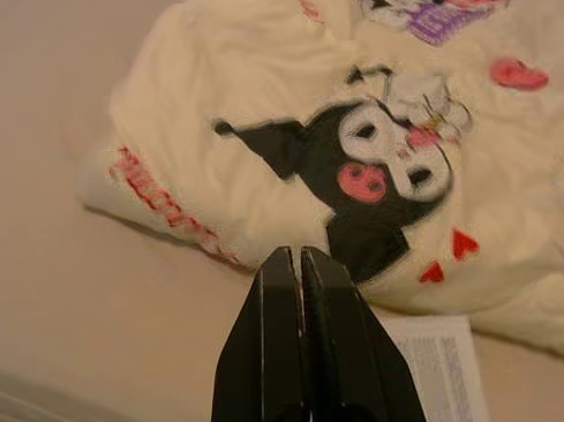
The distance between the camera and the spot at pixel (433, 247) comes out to 38.4 cm.
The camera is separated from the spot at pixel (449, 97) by 46.8 cm.
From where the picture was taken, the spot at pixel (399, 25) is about 68.6 cm away.
